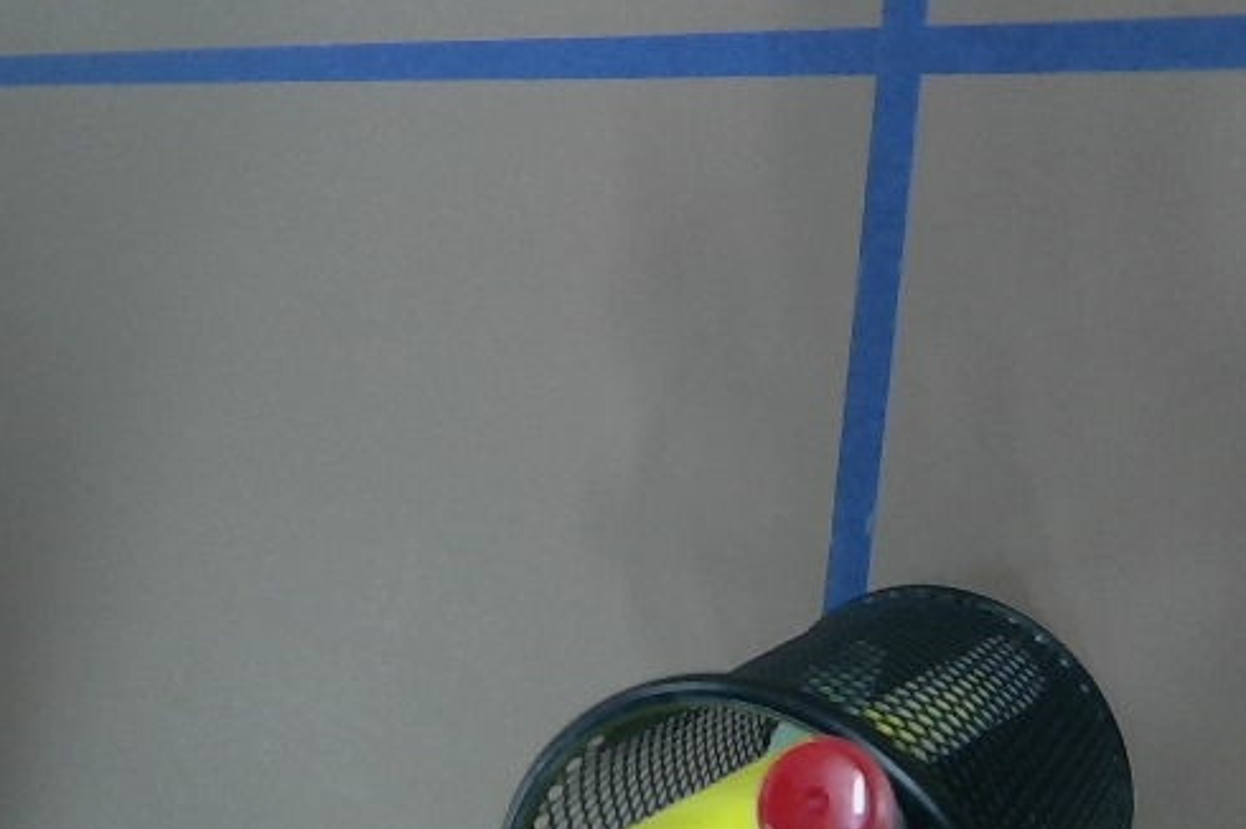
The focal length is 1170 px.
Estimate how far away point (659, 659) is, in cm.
28.9
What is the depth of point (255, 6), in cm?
34.2
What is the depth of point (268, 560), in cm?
35.2
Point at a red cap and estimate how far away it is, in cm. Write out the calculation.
Location: (825, 807)
Edges: (759, 808), (893, 808)
Size in pixels = 893 − 759 = 134 px
Real size ≈ 2.0 cm
Distance from the camera = focal length × real size / size in pixels = 1170 × 2.0 / 134 = 17.5 cm
